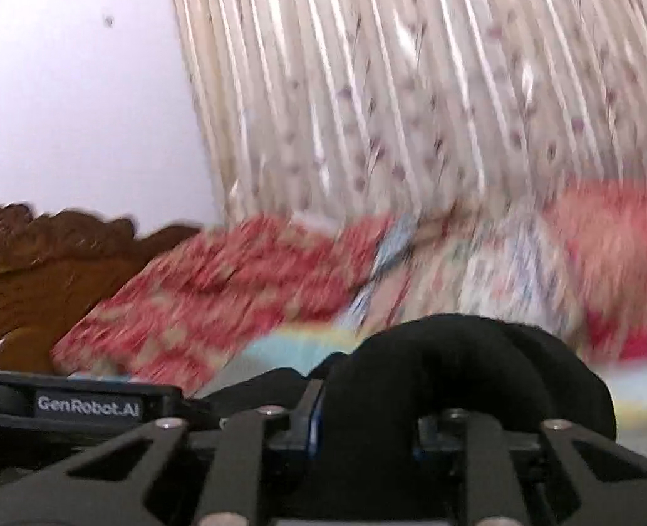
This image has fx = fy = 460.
What distance is the spot at pixel column 429, row 193 from the camera at, in m?

1.262

Which of these is closer to the viewer: the carved wooden headboard at column 34, row 255 or the black pants at column 466, row 355?

black pants

the depth at the spot at pixel column 322, row 167, in m?

1.436

Tell me the distance from the camera to the spot at pixel column 425, row 193. Use m.

1.268

i need the depth for the spot at pixel column 560, row 81
Use m.

1.010

depth of the spot at pixel column 575, row 172
Use m.

1.056

From this vantage point, how far off is the spot at pixel column 255, row 363, in m?

0.846

What's the camera's distance to the spot at pixel column 319, row 108, in m?

1.390

